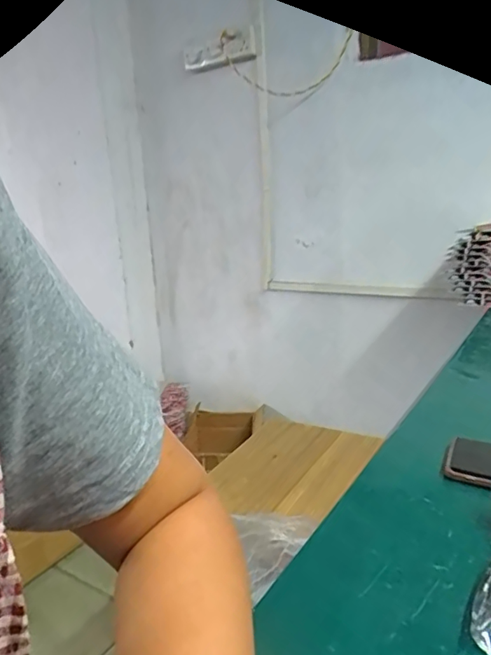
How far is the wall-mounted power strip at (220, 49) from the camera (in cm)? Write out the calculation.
Edges: (183, 57), (255, 41)
True size ≈ 23.1 cm
Size in pixels = √((255 − 183)² + (57 − 41)²) = 74 px
Focal length ≈ 510 px
Distance from the camera = focal length × true size ÷ size in pixels = 510 × 23.1 ÷ 74 = 159.2 cm
